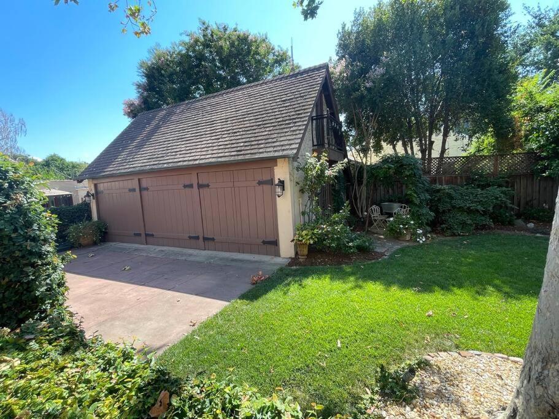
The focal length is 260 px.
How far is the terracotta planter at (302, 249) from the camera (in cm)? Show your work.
Opposite edges: (302, 242), (302, 259)
Real size ≈ 39.8 cm
Apparent size = 259 - 242 = 17 px
Depth = focal length × real size / apparent size = 260 × 39.8 / 17 = 608.7 cm
